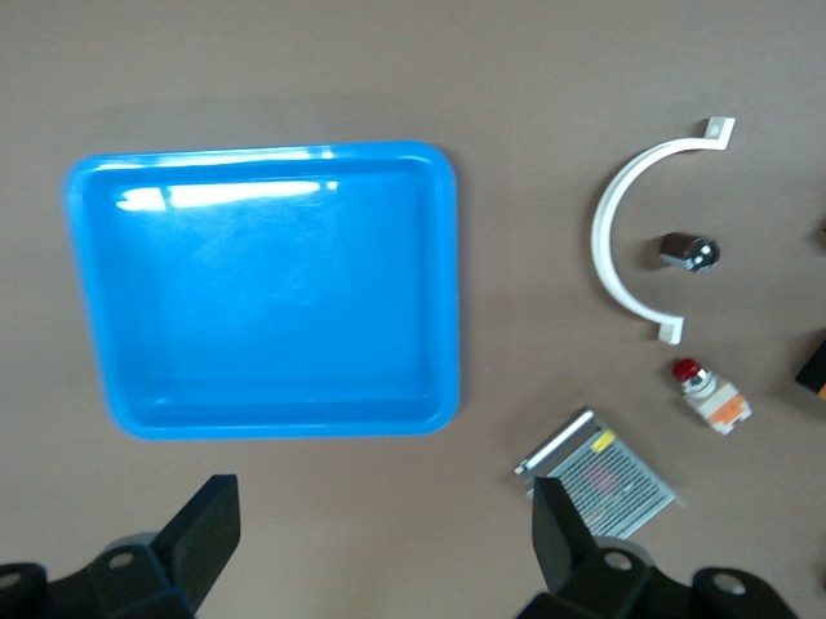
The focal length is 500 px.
**Question:** Is the gripper's left side, from the camera's view, the side facing the white curved bracket?
**Answer:** No.

**Question:** Seen from the wrist camera, if the gripper carried a box over to the white curved bracket, which way would the gripper move, left or right?
**Answer:** Right.

